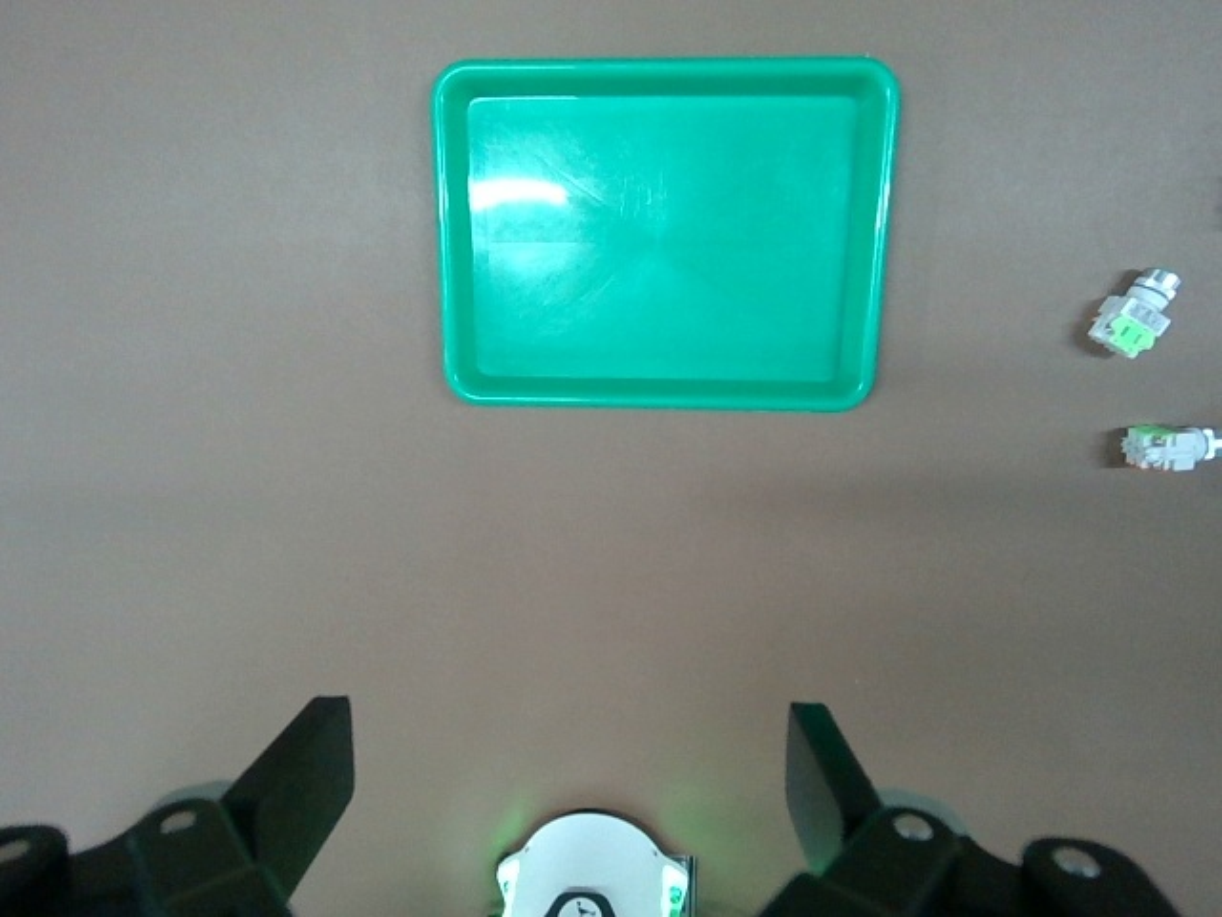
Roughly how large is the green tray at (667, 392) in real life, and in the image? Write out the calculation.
Physical span ≈ 33.8 cm
Edges: (438, 234), (886, 234)
Span in the image = 886 − 438 = 448 px
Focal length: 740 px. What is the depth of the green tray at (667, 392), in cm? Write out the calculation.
Depth = focal length × physical span / span in the image = 740 × 33.8 / 448 = 55.8 cm
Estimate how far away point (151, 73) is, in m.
0.56
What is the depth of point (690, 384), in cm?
59.9
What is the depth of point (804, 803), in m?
0.14
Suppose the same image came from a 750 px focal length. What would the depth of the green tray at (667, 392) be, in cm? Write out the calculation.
Depth = focal length × physical span / span in the image = 750 × 33.8 / 448 = 56.6 cm
